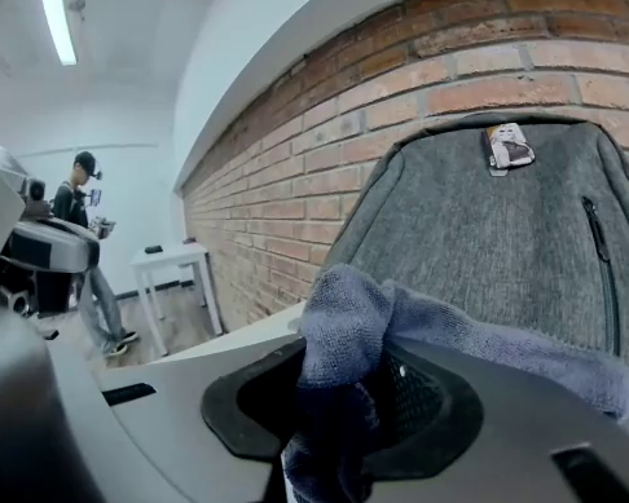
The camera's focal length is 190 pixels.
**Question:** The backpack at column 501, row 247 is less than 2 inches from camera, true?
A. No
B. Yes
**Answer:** A

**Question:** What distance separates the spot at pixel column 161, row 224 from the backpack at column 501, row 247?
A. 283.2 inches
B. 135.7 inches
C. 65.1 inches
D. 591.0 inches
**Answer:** B

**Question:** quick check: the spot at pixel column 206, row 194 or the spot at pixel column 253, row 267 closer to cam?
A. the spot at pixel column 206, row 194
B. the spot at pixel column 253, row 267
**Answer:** B

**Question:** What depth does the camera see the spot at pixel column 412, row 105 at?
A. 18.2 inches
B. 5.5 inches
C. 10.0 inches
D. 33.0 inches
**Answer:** C

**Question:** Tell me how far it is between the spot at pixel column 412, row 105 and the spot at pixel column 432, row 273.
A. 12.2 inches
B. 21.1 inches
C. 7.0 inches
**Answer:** A

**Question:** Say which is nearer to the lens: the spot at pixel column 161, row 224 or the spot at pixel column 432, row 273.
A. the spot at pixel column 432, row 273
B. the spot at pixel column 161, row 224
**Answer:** A

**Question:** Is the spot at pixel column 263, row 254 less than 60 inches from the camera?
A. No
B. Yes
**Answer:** B

